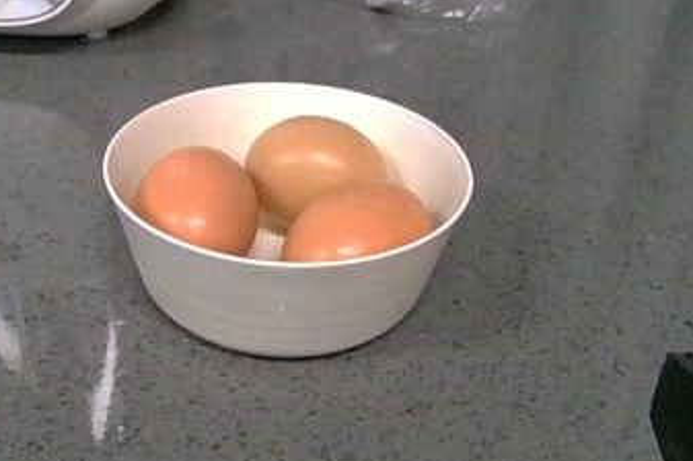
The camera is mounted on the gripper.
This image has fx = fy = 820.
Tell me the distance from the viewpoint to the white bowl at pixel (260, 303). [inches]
8.9 in.
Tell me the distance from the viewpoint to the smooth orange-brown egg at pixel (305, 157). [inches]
11.0 in.
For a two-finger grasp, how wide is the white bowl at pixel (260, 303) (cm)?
10.2 cm.
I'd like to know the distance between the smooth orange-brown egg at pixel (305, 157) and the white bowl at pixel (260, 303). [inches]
2.7 in.
